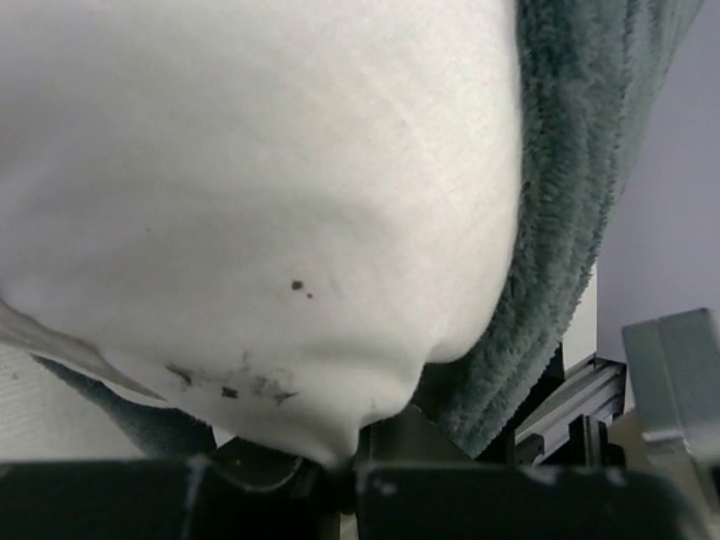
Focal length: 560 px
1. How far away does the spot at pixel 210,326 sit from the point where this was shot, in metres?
Approx. 0.083 metres
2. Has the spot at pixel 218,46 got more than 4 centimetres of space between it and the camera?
Yes
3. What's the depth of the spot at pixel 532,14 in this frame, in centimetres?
Approx. 9.7 centimetres
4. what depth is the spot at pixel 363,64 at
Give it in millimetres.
Approx. 83 millimetres
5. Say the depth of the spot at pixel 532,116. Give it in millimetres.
Approx. 103 millimetres
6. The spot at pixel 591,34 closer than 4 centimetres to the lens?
No
